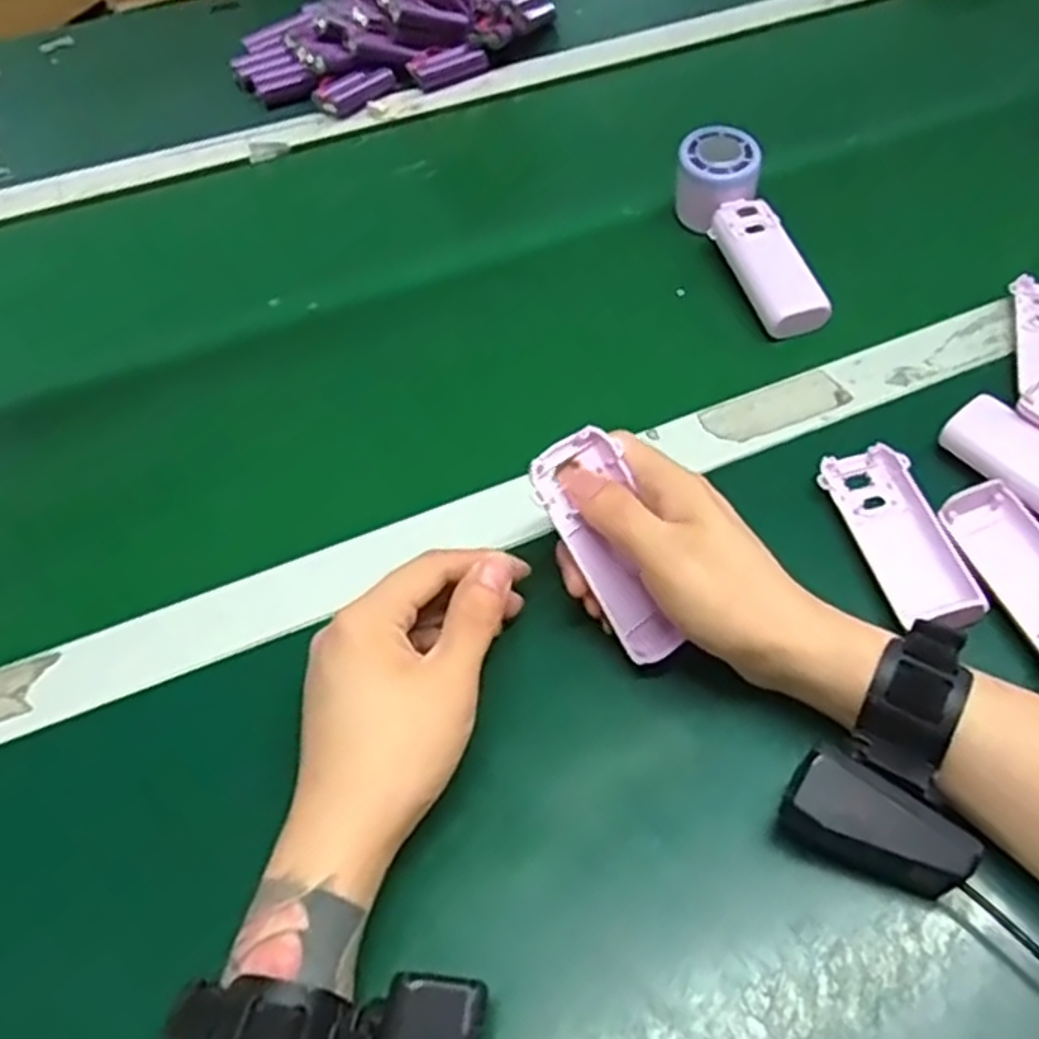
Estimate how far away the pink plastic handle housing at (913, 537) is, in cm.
45.6
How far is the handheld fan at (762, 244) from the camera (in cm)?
60.6
